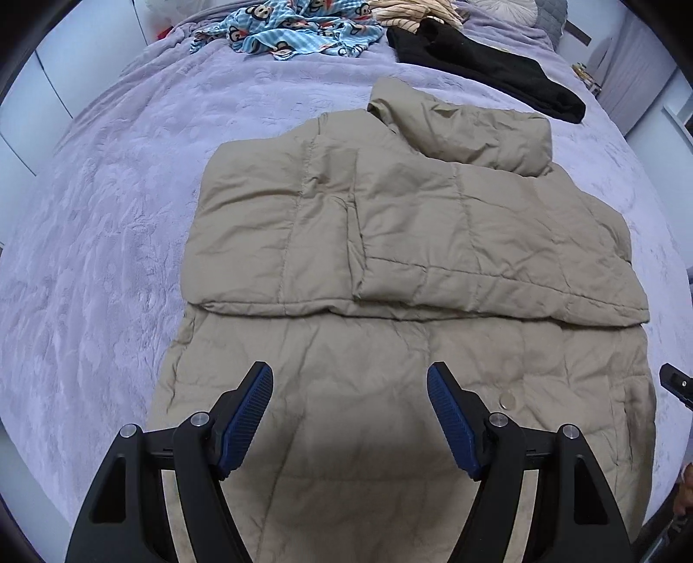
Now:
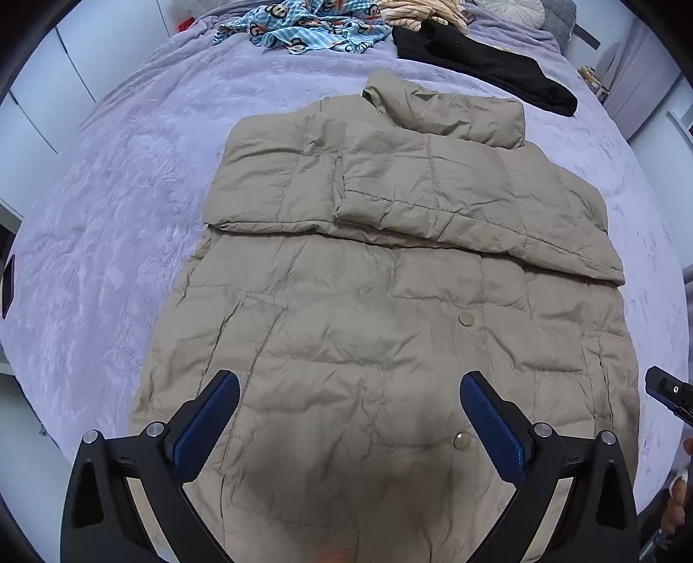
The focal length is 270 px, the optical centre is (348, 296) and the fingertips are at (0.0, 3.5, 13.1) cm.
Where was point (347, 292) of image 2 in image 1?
[377, 394]
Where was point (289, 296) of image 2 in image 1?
[305, 400]
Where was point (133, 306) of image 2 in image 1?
[117, 394]
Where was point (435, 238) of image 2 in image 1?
[476, 309]
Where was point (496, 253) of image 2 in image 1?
[538, 318]
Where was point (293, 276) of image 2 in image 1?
[306, 374]
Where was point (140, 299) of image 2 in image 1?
[123, 386]
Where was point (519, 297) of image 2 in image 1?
[557, 363]
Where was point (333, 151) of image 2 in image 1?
[341, 190]
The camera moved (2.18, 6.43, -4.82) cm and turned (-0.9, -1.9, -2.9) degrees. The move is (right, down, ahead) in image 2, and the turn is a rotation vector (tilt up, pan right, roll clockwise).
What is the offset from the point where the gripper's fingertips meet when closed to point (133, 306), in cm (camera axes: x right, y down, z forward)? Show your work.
In image 1: (117, 394)
Lens distortion: too large to triangulate
Estimated depth: about 21.9 cm
Right of the camera: about -22.9 cm
Down from the camera: about 1.0 cm
From the fingertips = (right, down, depth) - fingertips = (-22.9, 1.0, 21.9) - (0.0, 3.5, 13.1) = (-22.9, -2.5, 8.8) cm
Would closing now pinch that exact spot? no
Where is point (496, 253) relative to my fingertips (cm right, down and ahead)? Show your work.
In image 1: (538, 318)
Lens distortion: too large to triangulate
Estimated depth: about 22.8 cm
Right of the camera: about 14.1 cm
Down from the camera: about -4.2 cm
From the fingertips = (right, down, depth) - fingertips = (14.1, -4.2, 22.8) - (0.0, 3.5, 13.1) = (14.1, -7.7, 9.7) cm
Would closing now pinch that exact spot? no
